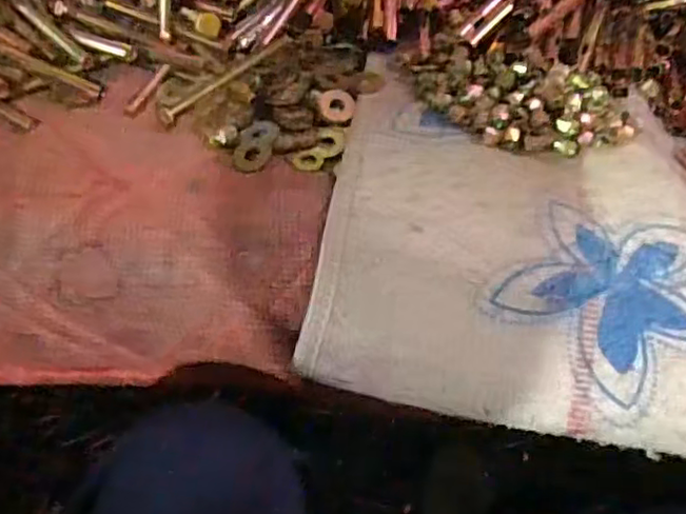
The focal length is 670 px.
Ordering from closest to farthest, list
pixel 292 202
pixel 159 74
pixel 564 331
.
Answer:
pixel 564 331 → pixel 292 202 → pixel 159 74

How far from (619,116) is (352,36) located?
7.67 inches

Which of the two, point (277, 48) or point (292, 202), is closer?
point (292, 202)

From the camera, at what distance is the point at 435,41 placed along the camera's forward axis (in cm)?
49.5

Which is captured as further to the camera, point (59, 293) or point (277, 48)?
point (277, 48)

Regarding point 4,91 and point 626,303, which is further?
point 4,91

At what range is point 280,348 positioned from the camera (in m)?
0.400

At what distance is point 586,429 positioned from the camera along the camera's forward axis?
0.361 metres

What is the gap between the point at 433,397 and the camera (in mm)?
368

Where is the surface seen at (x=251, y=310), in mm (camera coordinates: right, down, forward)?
(-54, 31, 393)

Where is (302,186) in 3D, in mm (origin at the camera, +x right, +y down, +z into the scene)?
(-25, -43, 417)

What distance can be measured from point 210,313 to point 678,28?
41.6 cm

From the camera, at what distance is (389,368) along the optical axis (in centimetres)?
37.0

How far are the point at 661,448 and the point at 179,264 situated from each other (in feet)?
0.921

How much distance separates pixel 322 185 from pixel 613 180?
0.602ft

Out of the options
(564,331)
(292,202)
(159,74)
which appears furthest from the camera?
(159,74)

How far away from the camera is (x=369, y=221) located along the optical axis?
38.7 centimetres

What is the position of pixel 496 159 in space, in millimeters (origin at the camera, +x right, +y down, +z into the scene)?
(98, -62, 433)

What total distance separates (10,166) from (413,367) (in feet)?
0.877

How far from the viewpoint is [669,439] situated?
1.179ft

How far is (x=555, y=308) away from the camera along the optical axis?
1.221 ft

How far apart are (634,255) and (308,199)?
19.3 centimetres

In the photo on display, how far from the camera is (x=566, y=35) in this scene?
494 millimetres
